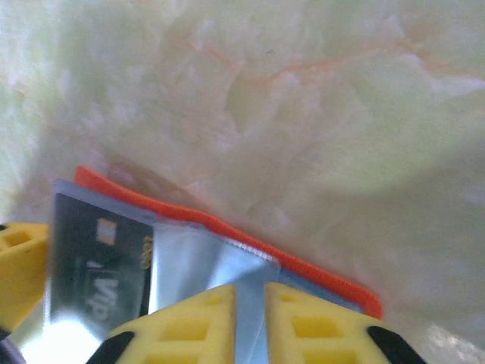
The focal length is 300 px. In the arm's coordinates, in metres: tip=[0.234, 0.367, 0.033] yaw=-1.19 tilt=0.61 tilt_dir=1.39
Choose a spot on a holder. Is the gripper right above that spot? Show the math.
Holder: at (227, 227)
Where the gripper would land: (271, 279)
Gap right in the image ≈ -0.021 m
Gap up in the image ≈ 0.016 m
Image right, in the arm's axes = (cos(yaw), sin(yaw)) = (cos(-1.19), sin(-1.19)) = (0.372, -0.928)
Image up, in the arm's axes = (-sin(yaw), cos(yaw)) = (0.928, 0.372)
Move = gap right · image right + gap up · image up = -0.021 · (0.372, -0.928) + 0.016 · (0.928, 0.372) = (0.007, 0.025) m
New position = tip + move = (0.234, 0.367) + (0.007, 0.025) = (0.241, 0.392) m
Distance to move = √(0.007² + 0.025²) = 0.026 m
Lined up (within 0.02 m)? 0.026 ≥ 0.02, so no
